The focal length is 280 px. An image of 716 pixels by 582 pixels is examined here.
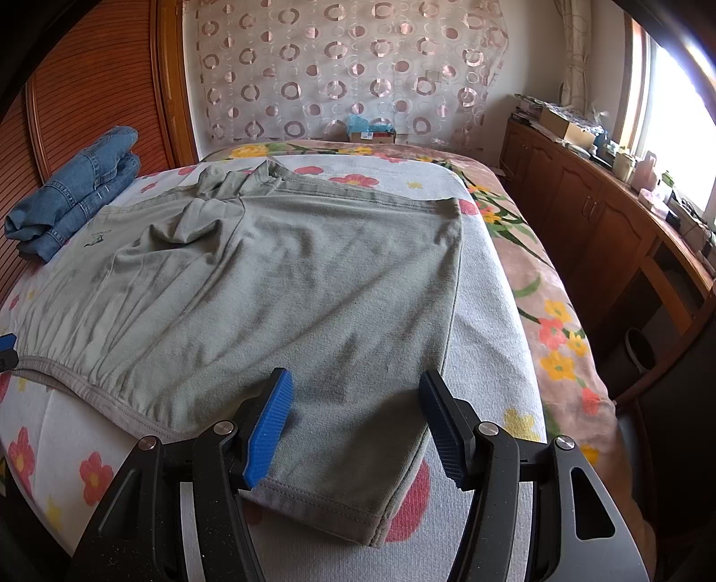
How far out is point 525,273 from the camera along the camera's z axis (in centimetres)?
59.7

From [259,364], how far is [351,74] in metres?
1.99

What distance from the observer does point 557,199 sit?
108.7 centimetres

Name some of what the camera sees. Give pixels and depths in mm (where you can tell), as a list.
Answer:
- wooden headboard (98, 90)
- pants (291, 278): 177 mm
- leg hem (331, 506): 88 mm
- wooden cabinet (603, 215)

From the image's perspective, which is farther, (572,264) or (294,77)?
(294,77)

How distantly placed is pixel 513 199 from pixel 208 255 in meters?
1.88

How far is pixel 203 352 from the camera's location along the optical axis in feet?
0.44

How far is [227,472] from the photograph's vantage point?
61 mm

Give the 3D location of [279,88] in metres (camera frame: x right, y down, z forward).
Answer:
(-0.517, -1.501, 1.443)

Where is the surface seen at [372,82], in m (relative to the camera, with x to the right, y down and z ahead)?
(0.119, -1.483, 1.406)

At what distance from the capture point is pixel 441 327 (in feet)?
0.50

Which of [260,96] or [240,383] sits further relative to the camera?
[260,96]

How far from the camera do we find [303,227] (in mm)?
216

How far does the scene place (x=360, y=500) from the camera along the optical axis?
90mm

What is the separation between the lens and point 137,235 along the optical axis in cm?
22.4

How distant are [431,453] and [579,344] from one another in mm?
565

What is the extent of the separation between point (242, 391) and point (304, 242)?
12.0cm

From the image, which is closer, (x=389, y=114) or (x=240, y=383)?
(x=240, y=383)
